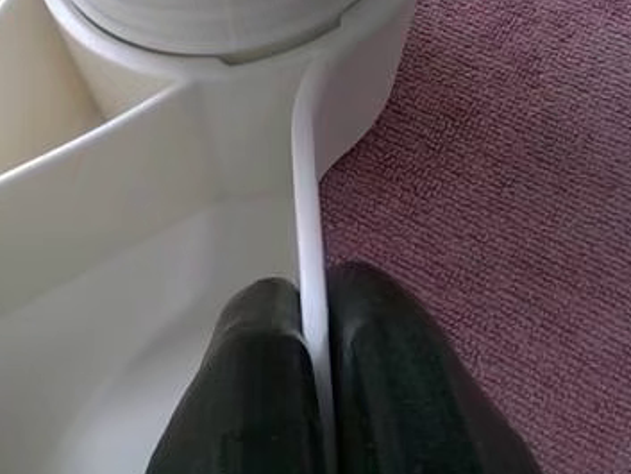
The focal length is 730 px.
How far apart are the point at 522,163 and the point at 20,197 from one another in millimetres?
95

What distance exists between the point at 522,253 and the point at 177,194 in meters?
0.066

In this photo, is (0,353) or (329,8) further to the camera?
(0,353)

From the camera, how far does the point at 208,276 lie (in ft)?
0.461

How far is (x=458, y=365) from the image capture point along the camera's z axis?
0.073m

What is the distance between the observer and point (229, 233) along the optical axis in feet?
0.467

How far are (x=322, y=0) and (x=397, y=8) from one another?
14mm

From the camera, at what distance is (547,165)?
0.481 feet

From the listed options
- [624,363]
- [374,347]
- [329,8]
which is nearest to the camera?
[374,347]

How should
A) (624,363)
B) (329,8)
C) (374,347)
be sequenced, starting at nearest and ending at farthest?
(374,347) < (329,8) < (624,363)

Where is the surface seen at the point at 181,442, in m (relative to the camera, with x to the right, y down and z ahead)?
(-0.012, 0.019, 0.066)

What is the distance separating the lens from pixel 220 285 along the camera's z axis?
0.458 feet

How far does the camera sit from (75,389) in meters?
0.136

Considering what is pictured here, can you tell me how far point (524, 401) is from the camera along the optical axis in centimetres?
12.9

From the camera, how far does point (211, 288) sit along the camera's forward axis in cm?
14.0

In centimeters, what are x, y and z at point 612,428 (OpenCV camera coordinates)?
(5.0, 3.2, 12.7)

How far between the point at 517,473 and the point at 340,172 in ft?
0.298

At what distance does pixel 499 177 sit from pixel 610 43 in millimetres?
40

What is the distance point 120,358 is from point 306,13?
7.5 cm

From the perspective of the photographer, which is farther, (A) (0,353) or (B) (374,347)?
(A) (0,353)

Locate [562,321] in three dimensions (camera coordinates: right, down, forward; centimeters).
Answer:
(4.4, 1.5, 13.5)

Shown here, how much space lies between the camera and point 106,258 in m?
0.141
